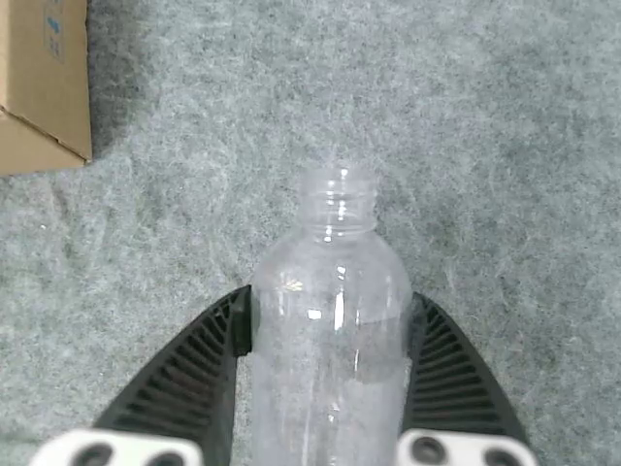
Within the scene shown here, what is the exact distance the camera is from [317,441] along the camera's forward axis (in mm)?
125

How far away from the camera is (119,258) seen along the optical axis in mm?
181

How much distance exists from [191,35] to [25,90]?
3.08 inches

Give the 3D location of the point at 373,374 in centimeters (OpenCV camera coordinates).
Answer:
(1.5, 3.9, 12.2)

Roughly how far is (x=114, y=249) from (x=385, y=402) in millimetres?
126

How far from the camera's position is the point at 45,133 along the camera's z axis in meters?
0.153

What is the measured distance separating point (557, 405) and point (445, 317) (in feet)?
0.296

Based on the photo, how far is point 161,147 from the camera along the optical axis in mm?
188

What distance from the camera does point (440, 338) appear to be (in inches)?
4.33

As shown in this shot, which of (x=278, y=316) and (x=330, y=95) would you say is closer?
(x=278, y=316)

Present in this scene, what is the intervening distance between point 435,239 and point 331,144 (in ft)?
0.195

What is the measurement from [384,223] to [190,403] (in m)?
0.115

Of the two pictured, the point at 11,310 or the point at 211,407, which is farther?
the point at 11,310

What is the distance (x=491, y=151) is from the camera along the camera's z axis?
186 millimetres

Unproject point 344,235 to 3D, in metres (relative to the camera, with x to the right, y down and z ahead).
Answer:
(0.007, 0.000, 0.128)

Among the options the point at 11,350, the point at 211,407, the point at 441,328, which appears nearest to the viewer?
the point at 211,407

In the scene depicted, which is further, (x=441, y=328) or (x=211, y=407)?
(x=441, y=328)

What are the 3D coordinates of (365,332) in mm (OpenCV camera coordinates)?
(12, 27, 120)

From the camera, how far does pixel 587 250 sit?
179mm

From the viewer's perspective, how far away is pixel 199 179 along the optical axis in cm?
18.6

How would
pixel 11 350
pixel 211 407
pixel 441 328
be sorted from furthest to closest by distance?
pixel 11 350 > pixel 441 328 > pixel 211 407

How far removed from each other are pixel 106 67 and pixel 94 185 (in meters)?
0.054

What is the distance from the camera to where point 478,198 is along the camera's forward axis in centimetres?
18.3
